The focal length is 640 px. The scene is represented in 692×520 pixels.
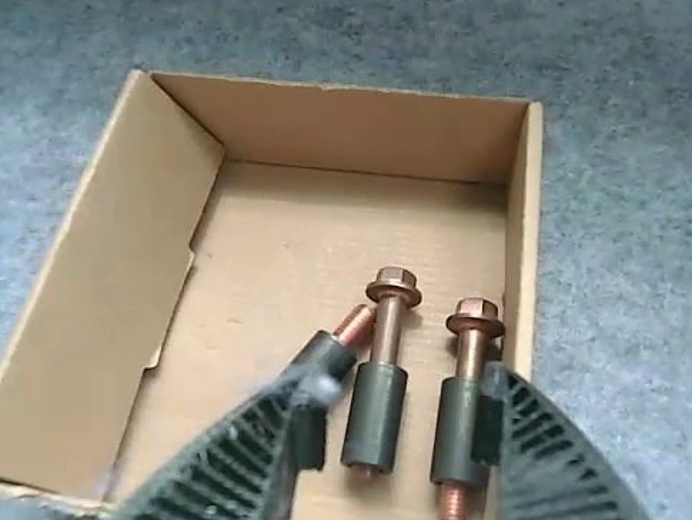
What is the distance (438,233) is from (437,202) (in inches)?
0.59

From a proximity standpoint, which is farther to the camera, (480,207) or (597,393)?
(480,207)

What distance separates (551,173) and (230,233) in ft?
0.448

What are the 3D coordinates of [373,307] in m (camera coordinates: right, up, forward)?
(0.010, -0.018, 0.244)

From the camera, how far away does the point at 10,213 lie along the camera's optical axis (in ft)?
0.957

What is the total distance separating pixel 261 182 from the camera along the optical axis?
0.279m

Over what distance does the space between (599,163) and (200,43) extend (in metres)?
0.203

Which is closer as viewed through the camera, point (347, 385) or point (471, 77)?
point (347, 385)

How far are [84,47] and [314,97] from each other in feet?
0.536

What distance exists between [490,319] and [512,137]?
0.070m

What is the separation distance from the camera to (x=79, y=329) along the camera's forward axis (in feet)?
0.709

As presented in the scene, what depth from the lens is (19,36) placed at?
0.349m

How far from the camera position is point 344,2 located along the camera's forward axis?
0.332 metres

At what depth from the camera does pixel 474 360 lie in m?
0.215

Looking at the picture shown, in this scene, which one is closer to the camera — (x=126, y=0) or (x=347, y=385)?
(x=347, y=385)

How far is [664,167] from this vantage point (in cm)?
26.1

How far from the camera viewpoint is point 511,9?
0.315m

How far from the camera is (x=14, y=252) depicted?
28.1cm

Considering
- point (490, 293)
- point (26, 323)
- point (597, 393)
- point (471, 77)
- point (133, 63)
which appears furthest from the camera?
point (133, 63)

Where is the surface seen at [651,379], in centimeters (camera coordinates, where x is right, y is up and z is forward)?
(10.7, -4.2, 22.0)

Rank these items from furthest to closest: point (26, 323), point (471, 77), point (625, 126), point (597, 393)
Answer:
point (471, 77) → point (625, 126) → point (597, 393) → point (26, 323)

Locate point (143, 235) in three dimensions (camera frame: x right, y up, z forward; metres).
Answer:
(-0.074, 0.009, 0.242)

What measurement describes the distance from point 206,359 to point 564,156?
16.8 centimetres
